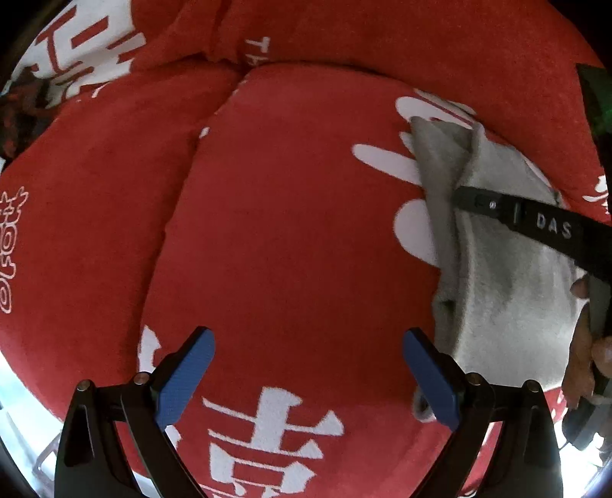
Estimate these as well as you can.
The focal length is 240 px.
Question: Quick one: depth of the spot at [312, 99]?
Answer: 179 mm

Question: Camera-to-spot at [332, 285] range?
Answer: 145 mm

Question: Give me the depth of the spot at [361, 113].
Answer: 177 mm

Question: Which one's nearer, the spot at [378, 423] or the spot at [390, 99]?
Answer: The spot at [378, 423]

Question: Could you estimate how far the spot at [367, 391] is from the camera?
Answer: 133 mm

